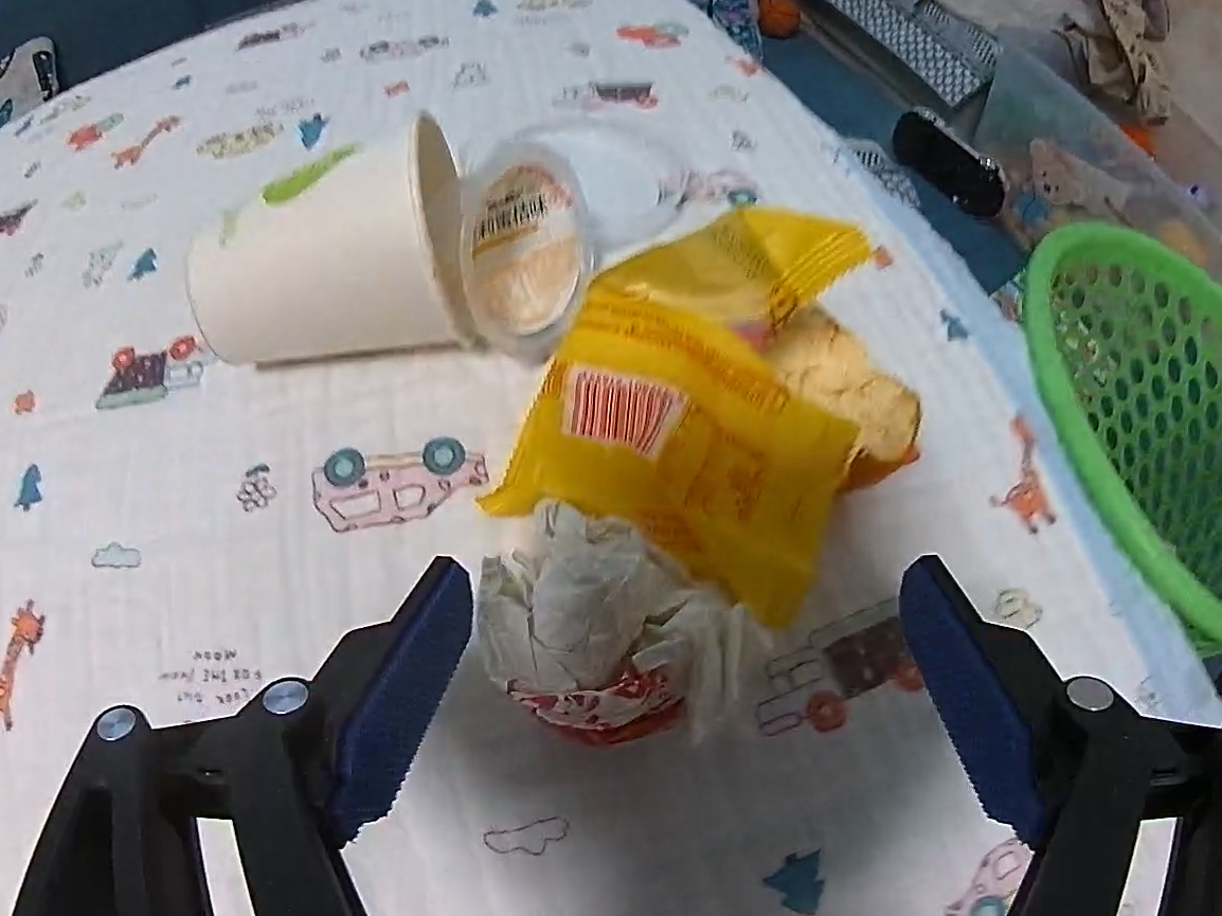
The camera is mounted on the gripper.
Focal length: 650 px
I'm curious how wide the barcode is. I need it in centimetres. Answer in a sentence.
The barcode has a width of 1.8 centimetres.
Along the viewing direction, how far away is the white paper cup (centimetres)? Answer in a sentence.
Seen from the camera, the white paper cup lies at a depth of 15.4 centimetres.
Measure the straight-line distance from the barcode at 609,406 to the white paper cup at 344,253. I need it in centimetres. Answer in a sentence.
The real-world distance between the barcode at 609,406 and the white paper cup at 344,253 is approximately 8.3 centimetres.
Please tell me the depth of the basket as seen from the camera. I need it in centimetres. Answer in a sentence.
The basket lies at roughly 35.4 centimetres from the camera.
